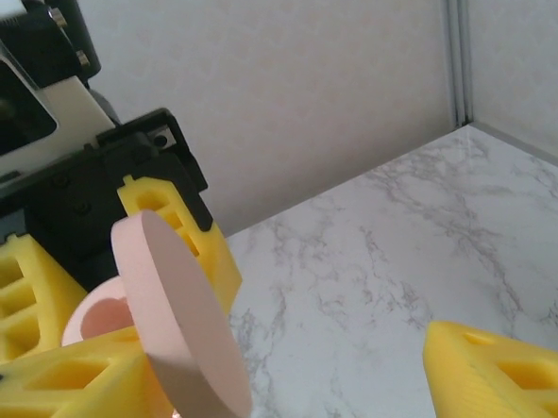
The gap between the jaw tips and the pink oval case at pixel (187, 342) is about 1.2 inches.
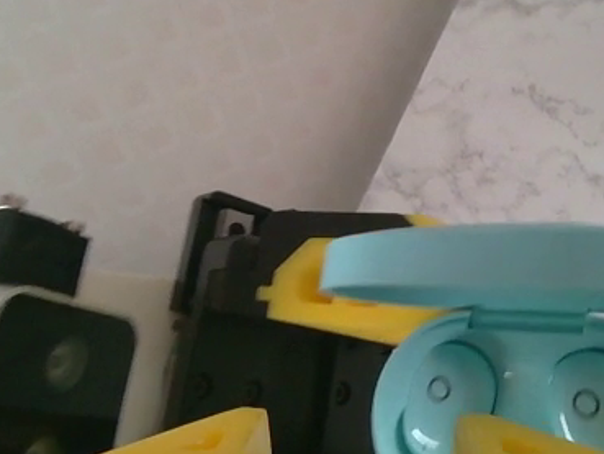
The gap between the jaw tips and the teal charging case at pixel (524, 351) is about 1.4 inches.
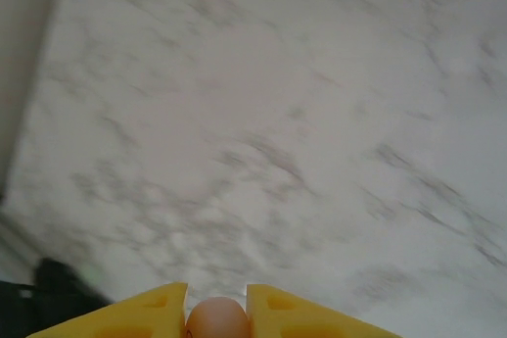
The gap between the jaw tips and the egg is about 0.4 inches.
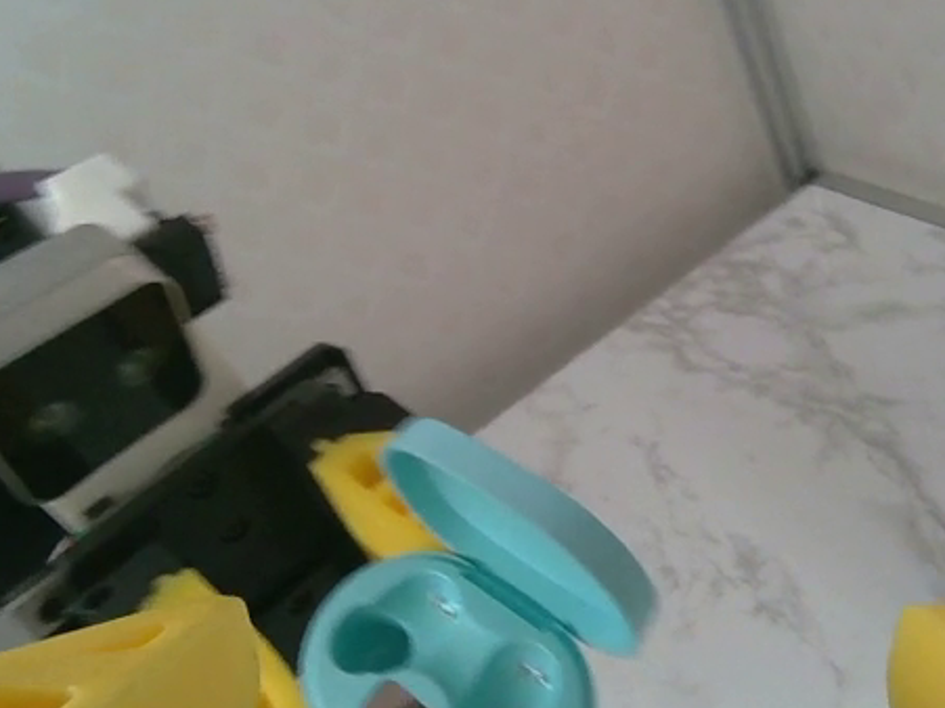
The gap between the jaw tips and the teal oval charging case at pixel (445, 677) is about 2.7 inches.
